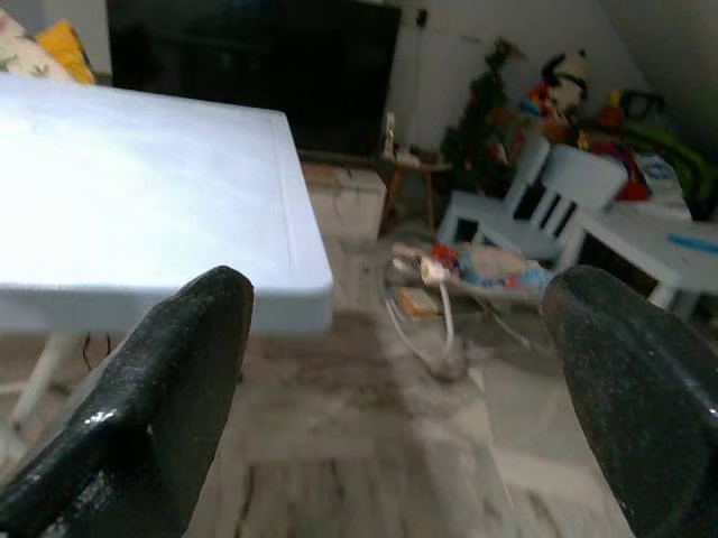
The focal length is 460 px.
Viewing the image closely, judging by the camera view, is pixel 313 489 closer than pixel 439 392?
Yes

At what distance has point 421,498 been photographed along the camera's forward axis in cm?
98.7

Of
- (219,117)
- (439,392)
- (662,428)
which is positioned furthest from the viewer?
(439,392)

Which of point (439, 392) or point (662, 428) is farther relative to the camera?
point (439, 392)

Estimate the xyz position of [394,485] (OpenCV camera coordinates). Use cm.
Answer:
(7.9, 48.7, 100.1)

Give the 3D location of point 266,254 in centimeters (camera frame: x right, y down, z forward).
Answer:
(-8.4, -1.0, 41.6)

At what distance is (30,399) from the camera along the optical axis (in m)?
0.711

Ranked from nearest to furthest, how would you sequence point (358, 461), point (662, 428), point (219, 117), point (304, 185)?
point (662, 428) → point (304, 185) → point (219, 117) → point (358, 461)

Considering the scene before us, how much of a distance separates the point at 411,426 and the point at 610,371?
116.1 cm

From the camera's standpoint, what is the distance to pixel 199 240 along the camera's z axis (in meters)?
0.422

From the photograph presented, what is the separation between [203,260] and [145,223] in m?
0.096

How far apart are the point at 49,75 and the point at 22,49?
0.108 metres

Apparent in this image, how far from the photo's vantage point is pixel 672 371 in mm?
64

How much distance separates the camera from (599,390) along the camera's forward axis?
0.258 feet

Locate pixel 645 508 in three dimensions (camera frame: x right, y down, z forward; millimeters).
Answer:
(44, 37, 69)

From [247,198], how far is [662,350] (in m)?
0.507

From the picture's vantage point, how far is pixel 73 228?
1.336 ft

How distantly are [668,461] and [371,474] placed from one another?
1.050 m

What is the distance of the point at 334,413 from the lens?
1.162 m

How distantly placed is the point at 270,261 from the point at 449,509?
2.703 ft

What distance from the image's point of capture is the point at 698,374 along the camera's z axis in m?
0.062

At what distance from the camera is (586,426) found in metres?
0.086

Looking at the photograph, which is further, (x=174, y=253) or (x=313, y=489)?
(x=313, y=489)
